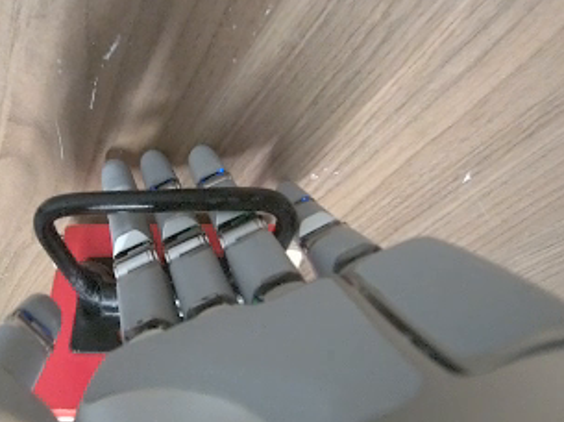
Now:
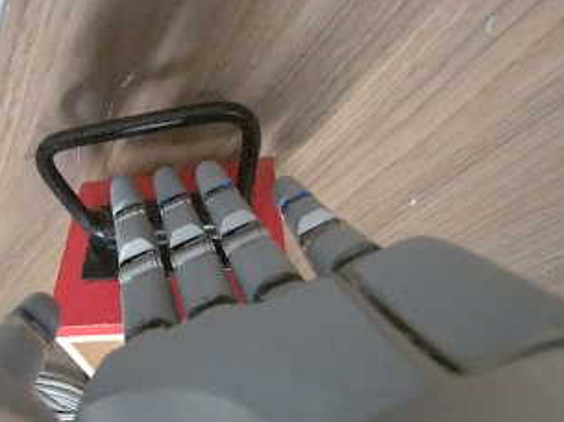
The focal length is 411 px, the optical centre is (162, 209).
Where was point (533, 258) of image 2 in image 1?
out of view
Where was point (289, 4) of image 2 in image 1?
out of view
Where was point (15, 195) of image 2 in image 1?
out of view
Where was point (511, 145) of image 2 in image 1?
out of view
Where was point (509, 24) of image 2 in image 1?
out of view
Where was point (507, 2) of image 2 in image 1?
out of view
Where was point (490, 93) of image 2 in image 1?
out of view
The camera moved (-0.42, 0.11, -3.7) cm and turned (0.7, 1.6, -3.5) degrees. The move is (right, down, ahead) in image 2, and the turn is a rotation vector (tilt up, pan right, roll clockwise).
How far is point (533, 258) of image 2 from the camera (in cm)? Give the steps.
In image 1: out of view, so can't triangulate
Depth ~ 26.7 cm
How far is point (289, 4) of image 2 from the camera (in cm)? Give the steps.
In image 1: out of view, so can't triangulate
Depth ~ 16.6 cm
